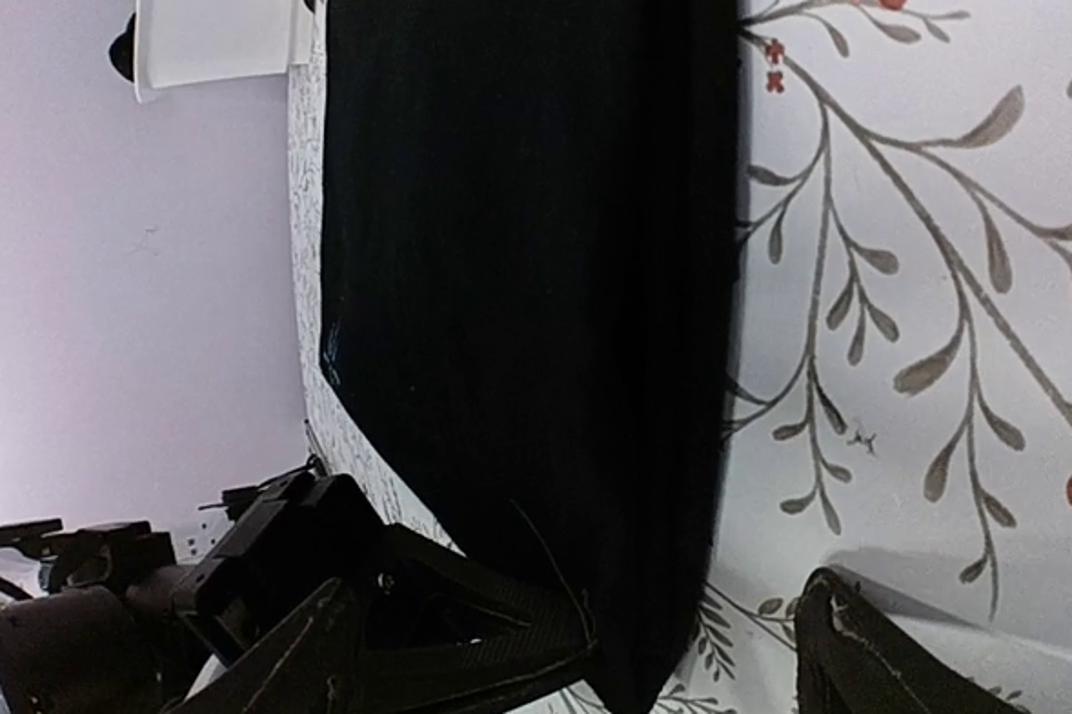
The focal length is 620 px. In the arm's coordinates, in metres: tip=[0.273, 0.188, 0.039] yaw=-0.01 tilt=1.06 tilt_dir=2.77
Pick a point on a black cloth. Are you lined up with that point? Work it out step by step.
Black cloth: at (448, 232)
Spot straight below the gripper: (734, 547)
Error right in the image ≈ -0.095 m
Error up in the image ≈ 0.059 m
Image right, in the arm's axes = (cos(yaw), sin(yaw)) = (cos(-0.01), sin(-0.01)) = (1.000, -0.010)
Image up, in the arm's axes = (-sin(yaw), cos(yaw)) = (0.010, 1.000)
Move = error right × image right + error up × image up = -0.095 × (1.000, -0.010) + 0.059 × (0.010, 1.000) = (-0.094, 0.060) m
Goal = tip + move = (0.273, 0.188) + (-0.094, 0.060) = (0.179, 0.248) m
Distance to move = √((-0.094)² + 0.060²) = 0.112 m
Lined up (within 0.02 m)? 0.112 ≥ 0.02, so no
